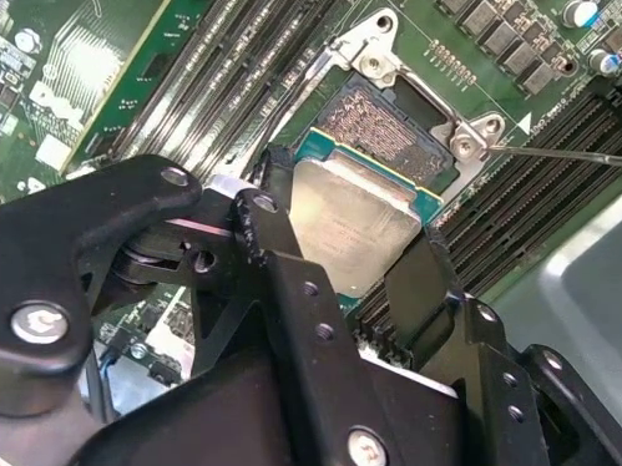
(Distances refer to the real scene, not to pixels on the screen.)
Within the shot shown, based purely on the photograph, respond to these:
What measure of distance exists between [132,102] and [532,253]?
17.0 centimetres

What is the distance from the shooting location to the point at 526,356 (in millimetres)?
113

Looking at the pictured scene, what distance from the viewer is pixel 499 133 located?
0.187 m

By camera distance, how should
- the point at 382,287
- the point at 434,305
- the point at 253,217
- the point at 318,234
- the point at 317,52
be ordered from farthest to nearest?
the point at 382,287
the point at 317,52
the point at 318,234
the point at 434,305
the point at 253,217

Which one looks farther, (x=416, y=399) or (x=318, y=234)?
(x=318, y=234)

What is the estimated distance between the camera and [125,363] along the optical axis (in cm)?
26.1

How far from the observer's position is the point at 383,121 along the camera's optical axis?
18.3 cm

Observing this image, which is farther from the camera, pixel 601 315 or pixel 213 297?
pixel 601 315

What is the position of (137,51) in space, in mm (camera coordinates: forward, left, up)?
(144, 50, 52)

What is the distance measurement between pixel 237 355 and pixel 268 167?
6.4cm

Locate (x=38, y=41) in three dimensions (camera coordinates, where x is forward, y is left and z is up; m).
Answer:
(0.174, 0.096, 0.067)

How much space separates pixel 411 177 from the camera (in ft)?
0.634

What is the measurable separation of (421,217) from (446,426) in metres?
0.076

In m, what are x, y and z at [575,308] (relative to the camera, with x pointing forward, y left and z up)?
(0.190, -0.103, -0.029)

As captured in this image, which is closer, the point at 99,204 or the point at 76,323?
the point at 76,323

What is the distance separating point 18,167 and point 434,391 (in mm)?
184

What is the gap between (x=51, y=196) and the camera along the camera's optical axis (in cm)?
8.0

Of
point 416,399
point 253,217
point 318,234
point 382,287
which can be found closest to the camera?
point 416,399

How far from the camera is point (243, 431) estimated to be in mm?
63

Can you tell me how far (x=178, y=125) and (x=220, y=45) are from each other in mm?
33

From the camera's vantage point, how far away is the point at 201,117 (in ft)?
0.604

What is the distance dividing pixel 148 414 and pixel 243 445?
1.2 centimetres

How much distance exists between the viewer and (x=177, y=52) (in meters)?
0.169
